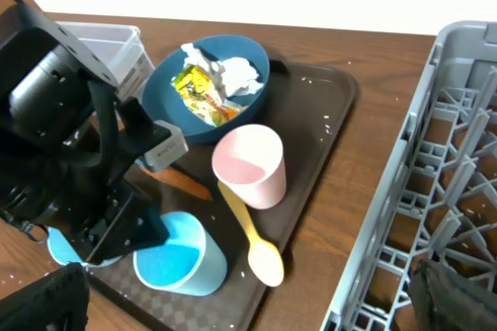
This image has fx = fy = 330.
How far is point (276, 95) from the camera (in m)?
0.491
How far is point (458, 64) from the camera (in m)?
0.365
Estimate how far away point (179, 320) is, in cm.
36.2
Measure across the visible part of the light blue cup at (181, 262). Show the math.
Actual size ≈ 6.6 cm
Opposite edges: (162, 289), (205, 231)
Apparent size = √((205 − 162)² + (289 − 231)²) = 72 px
